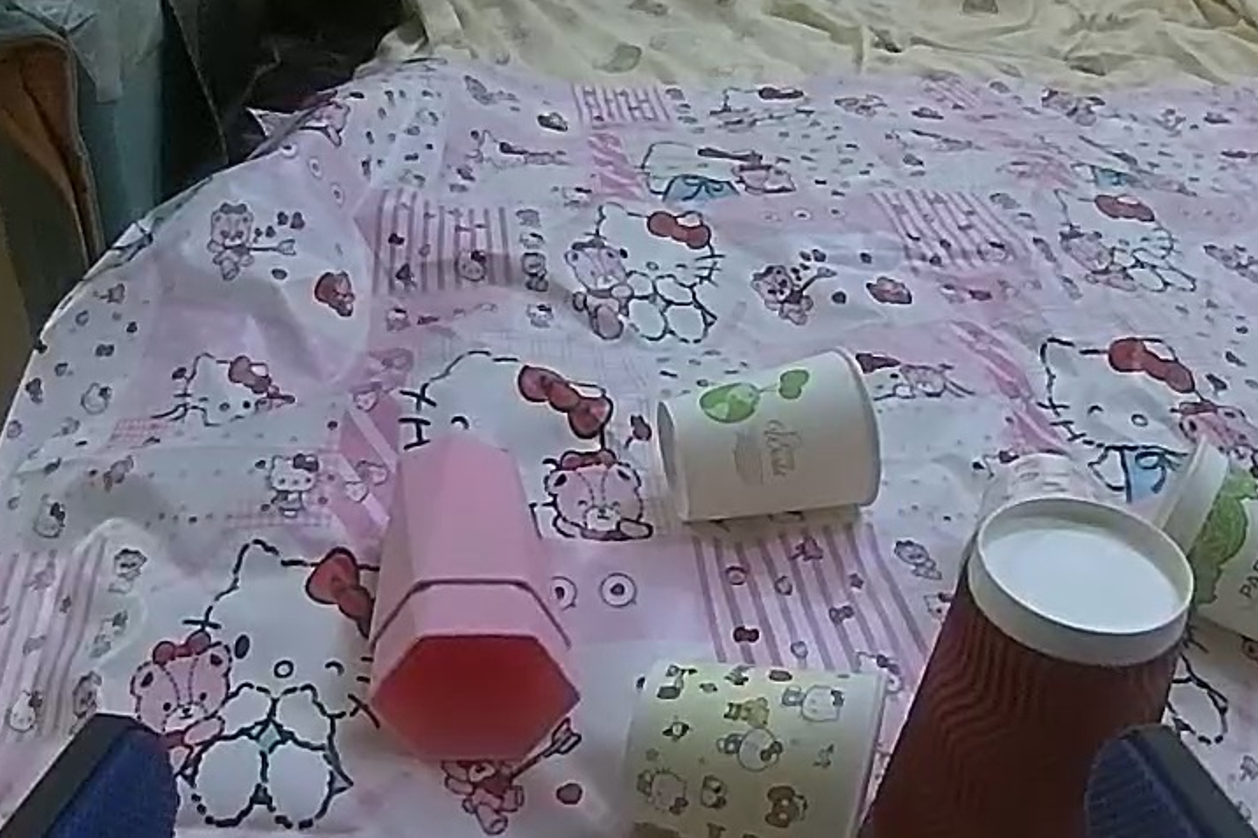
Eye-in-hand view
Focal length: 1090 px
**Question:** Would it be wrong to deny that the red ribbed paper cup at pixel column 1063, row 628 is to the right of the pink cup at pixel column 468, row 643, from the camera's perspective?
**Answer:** Yes

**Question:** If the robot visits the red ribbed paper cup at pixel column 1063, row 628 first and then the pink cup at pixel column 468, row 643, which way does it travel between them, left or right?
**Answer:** Left

